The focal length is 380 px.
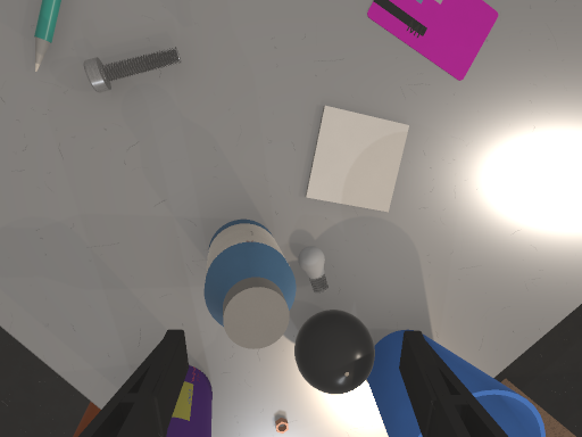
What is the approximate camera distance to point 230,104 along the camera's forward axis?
9.94 inches

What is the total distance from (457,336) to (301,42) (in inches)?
10.39

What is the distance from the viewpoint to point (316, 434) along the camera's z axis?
1.034 feet

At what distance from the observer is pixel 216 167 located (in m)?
0.259

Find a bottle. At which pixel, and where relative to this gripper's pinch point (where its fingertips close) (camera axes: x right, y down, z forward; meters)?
(249, 283), offset (-0.020, -0.015, 0.041)

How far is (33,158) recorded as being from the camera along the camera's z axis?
238 millimetres

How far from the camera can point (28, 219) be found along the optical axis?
244mm

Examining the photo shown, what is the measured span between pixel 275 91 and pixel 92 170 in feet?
0.427

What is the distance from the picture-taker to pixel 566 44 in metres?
0.288

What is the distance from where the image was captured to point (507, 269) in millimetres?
318

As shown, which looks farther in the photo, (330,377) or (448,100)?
(448,100)

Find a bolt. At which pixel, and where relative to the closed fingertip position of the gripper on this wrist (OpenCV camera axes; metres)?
(126, 68), offset (-0.099, -0.134, 0.094)

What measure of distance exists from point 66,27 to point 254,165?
0.454ft

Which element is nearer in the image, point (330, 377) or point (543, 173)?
point (330, 377)

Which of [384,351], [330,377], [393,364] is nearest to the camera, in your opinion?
[330,377]

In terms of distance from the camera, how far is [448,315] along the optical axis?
0.316m

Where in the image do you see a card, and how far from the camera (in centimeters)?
[438,29], 26.7 centimeters

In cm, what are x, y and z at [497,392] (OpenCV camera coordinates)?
(11.7, 9.8, 21.5)

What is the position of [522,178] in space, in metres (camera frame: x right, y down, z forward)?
(0.185, -0.032, 0.303)

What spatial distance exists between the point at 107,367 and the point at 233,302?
0.539 ft

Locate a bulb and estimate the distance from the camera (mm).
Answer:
(314, 268), 266 mm

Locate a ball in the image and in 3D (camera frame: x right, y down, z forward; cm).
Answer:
(334, 352), at (2.8, 8.6, 24.3)

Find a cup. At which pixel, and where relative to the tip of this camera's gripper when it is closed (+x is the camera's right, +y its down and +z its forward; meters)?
(476,381), offset (0.109, 0.051, 0.092)
